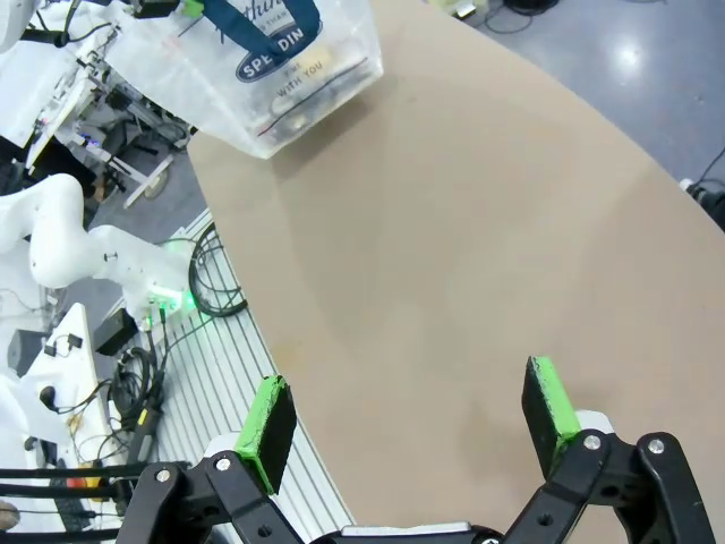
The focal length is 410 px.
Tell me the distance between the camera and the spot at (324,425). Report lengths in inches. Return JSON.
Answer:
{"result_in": 19.4}
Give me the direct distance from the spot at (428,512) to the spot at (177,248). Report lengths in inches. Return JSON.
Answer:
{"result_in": 25.4}
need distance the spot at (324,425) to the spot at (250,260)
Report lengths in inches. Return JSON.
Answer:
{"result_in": 11.2}
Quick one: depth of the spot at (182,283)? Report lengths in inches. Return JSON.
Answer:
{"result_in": 27.5}
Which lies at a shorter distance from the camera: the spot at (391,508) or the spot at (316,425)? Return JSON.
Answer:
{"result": "spot at (391,508)"}
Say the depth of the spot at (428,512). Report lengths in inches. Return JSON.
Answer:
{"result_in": 16.4}
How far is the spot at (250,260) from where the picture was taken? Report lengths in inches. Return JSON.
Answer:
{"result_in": 24.7}
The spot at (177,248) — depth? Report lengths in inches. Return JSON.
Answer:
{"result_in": 29.5}
